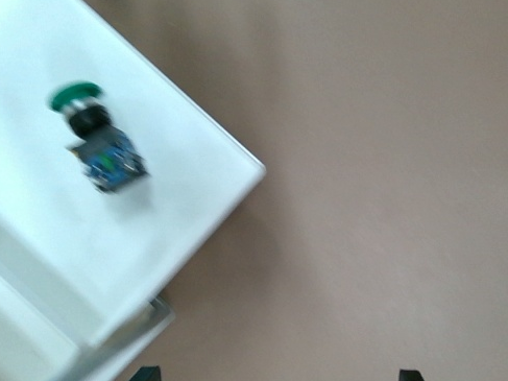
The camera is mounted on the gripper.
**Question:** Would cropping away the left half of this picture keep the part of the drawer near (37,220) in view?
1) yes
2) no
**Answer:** 2)

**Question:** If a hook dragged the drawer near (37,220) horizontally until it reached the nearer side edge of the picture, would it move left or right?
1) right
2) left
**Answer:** 2)

